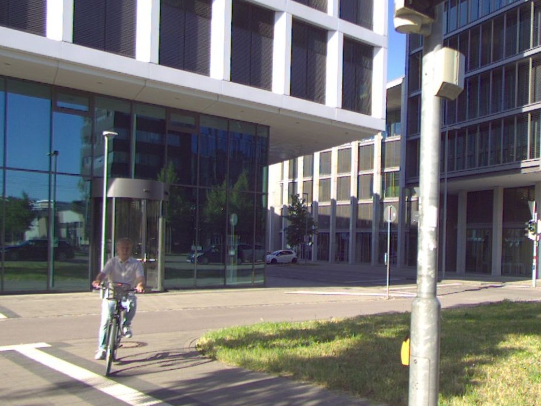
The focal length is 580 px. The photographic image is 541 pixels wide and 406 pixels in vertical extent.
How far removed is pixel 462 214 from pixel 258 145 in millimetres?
29603

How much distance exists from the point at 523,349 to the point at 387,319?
4.31m

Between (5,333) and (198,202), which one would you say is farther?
(198,202)

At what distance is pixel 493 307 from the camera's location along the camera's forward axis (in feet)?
51.9

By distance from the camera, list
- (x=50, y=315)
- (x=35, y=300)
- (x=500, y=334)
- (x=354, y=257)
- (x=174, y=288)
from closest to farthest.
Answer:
(x=500, y=334)
(x=50, y=315)
(x=35, y=300)
(x=174, y=288)
(x=354, y=257)

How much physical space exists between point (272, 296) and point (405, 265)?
3896 centimetres

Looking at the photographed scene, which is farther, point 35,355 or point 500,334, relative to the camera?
point 500,334

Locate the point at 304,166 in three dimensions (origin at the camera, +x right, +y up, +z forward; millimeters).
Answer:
(4776, 4845, 80203)

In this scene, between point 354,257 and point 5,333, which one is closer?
point 5,333

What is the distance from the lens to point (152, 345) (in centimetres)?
962

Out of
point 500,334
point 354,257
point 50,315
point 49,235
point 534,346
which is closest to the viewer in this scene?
point 534,346

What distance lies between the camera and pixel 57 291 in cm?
1842

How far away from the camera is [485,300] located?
18966 mm

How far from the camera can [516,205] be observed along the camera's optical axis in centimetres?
4487

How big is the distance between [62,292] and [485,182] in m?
36.0

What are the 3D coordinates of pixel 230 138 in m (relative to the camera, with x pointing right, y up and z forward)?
(-1.51, 2.38, 22.76)

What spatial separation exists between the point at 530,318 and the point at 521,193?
116ft

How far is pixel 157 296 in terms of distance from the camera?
1732cm

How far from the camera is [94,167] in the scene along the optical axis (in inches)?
767

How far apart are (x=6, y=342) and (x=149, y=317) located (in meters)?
3.67

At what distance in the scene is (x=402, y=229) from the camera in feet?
181

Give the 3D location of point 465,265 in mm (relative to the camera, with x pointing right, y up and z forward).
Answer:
(16322, -5043, 47352)

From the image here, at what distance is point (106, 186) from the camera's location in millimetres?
18877
